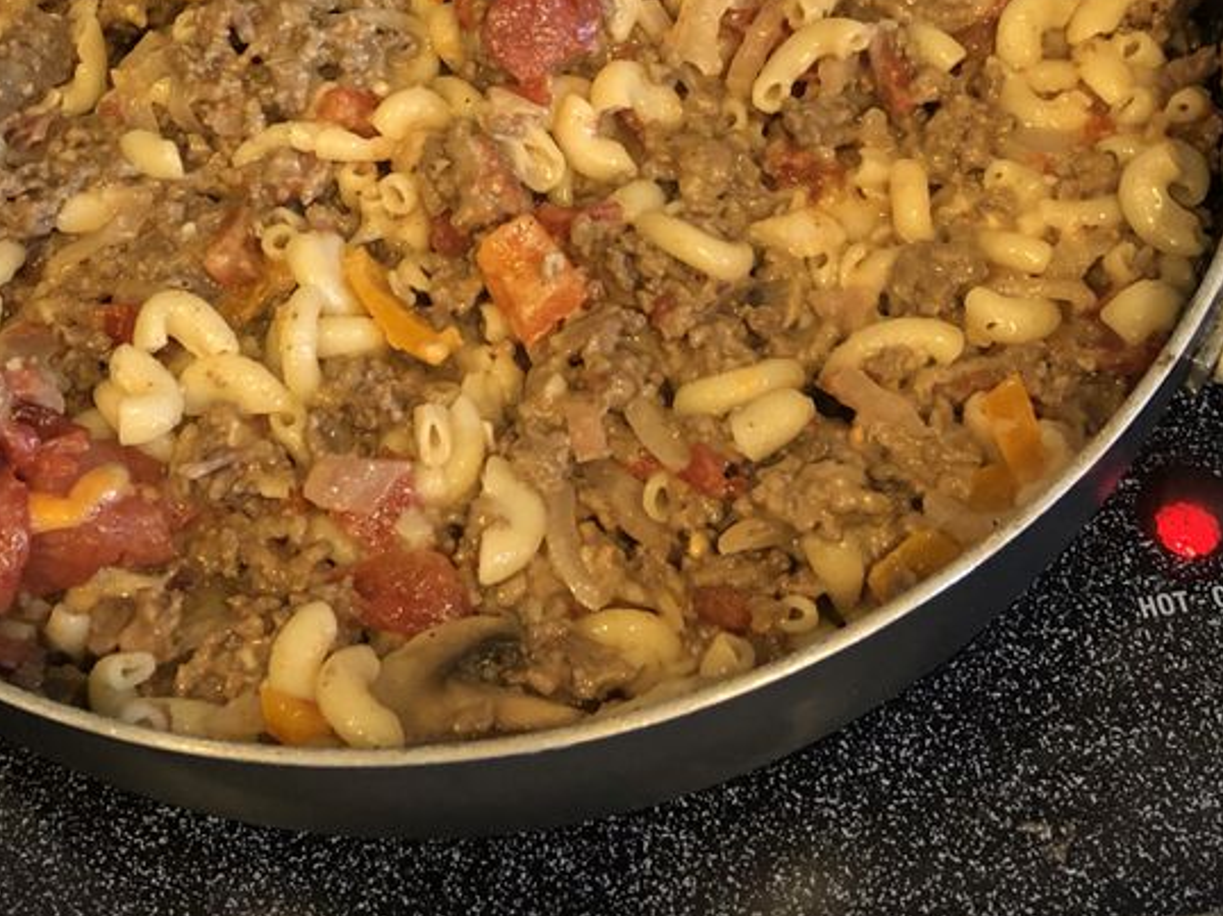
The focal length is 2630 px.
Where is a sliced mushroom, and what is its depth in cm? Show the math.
Location: (455, 692)
Opposite edges: (378, 678), (573, 712)
Size in pixels = √((573 - 378)² + (712 - 678)²) = 198 px
Physical size ≈ 4.1 cm
Depth = focal length × physical size / size in pixels = 2630 × 4.1 / 198 = 54.5 cm
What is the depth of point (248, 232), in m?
0.60
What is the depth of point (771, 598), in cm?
54.6
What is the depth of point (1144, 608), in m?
0.54
